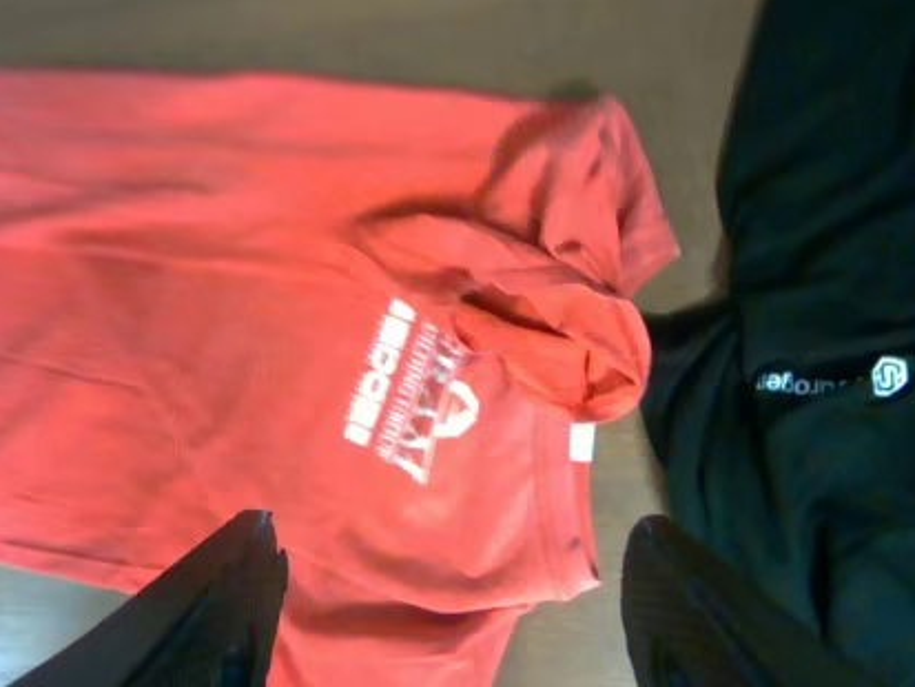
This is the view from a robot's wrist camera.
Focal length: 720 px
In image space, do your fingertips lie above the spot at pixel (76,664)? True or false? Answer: True.
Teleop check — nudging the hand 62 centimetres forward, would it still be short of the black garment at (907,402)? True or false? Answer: False
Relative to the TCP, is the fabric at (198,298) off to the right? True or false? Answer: False
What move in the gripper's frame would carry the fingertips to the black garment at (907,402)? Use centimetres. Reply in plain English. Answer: The hand-frame displacement from the fingertips to the black garment at (907,402) is 25.4 centimetres right, 15.4 centimetres down and 26.6 centimetres forward.
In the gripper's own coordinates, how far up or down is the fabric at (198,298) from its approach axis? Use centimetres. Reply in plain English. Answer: The up/down offset of the fabric at (198,298) from the tool axis, in the gripper's frame, is 14.7 centimetres down.
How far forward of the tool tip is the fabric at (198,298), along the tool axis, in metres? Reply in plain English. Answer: Measured along the approach axis, the fingertips are short of the fabric at (198,298) by 0.384 metres.
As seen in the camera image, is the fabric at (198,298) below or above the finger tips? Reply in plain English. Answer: In the camera image, the fabric at (198,298) is above the finger tips.
